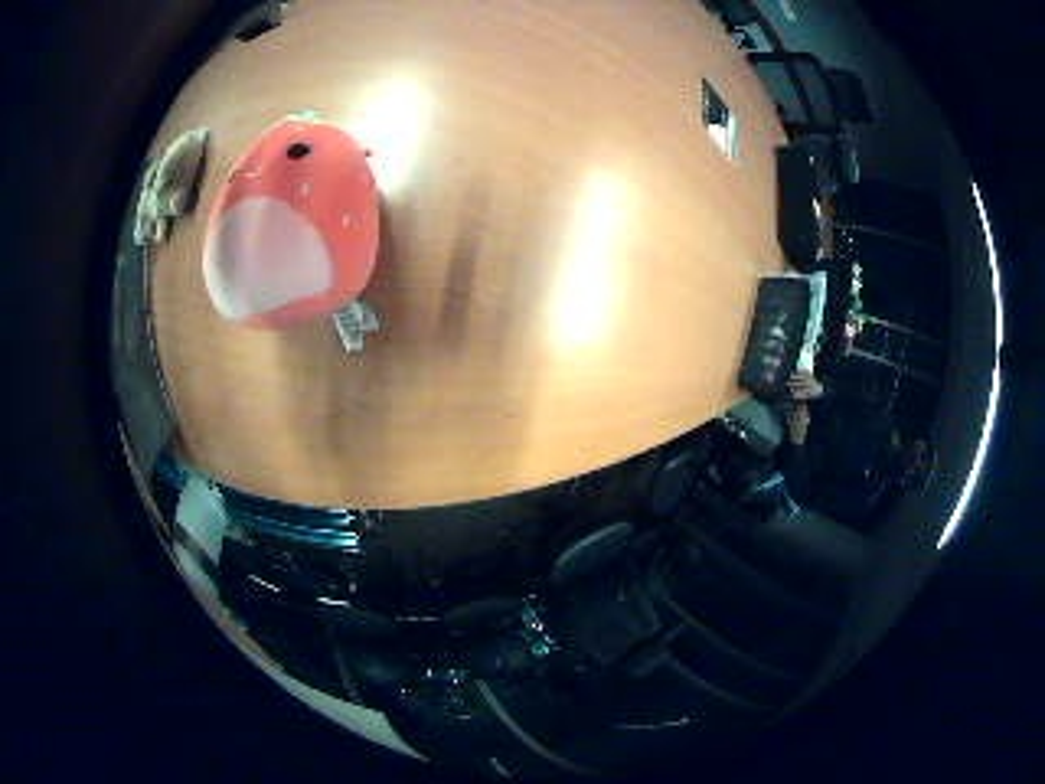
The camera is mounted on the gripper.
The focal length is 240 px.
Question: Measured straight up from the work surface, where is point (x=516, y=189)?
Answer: It's 0.0 cm up.

